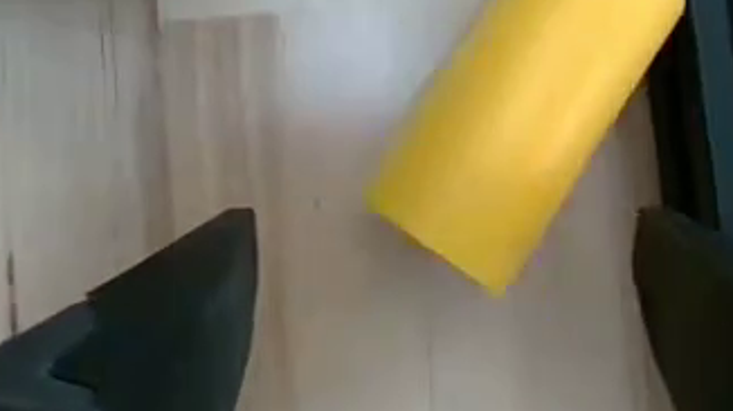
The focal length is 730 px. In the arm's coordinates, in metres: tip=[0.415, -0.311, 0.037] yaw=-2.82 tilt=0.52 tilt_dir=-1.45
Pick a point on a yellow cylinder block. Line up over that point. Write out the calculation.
Yellow cylinder block: at (527, 102)
Spot straight below the gripper: (442, 246)
Error right in the picture ≈ 0.012 m
Error up in the picture ≈ 0.021 m
Picture right, in the arm's axes = (cos(yaw), sin(yaw)) = (cos(-2.82), sin(-2.82)) = (-0.949, -0.316)
Picture up, in the arm's axes = (-sin(yaw), cos(yaw)) = (0.316, -0.949)
Move = error right × picture right + error up × picture up = 0.012 × (-0.949, -0.316) + 0.021 × (0.316, -0.949) = (-0.005, -0.024) m
Target = tip + move = (0.415, -0.311) + (-0.005, -0.024) = (0.410, -0.335) m
Length of the move = √((-0.005)² + (-0.024)²) = 0.025 m
Already lined up (within 0.02 m)? 0.025 ≥ 0.02, so no
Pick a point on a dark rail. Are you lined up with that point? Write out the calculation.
Dark rail: at (718, 3)
Spot straight below the gripper: (442, 246)
Error right in the picture ≈ 0.049 m
Error up in the picture ≈ 0.040 m
Picture right, in the arm's axes = (cos(yaw), sin(yaw)) = (cos(-2.82), sin(-2.82)) = (-0.949, -0.316)
Picture up, in the arm's axes = (-sin(yaw), cos(yaw)) = (0.316, -0.949)
Move = error right × picture right + error up × picture up = 0.049 × (-0.949, -0.316) + 0.040 × (0.316, -0.949) = (-0.034, -0.053) m
Target = tip + move = (0.415, -0.311) + (-0.034, -0.053) = (0.381, -0.364) m
Length of the move = √((-0.034)² + (-0.053)²) = 0.063 m
Lined up (within 0.02 m)? 0.063 ≥ 0.02, so no
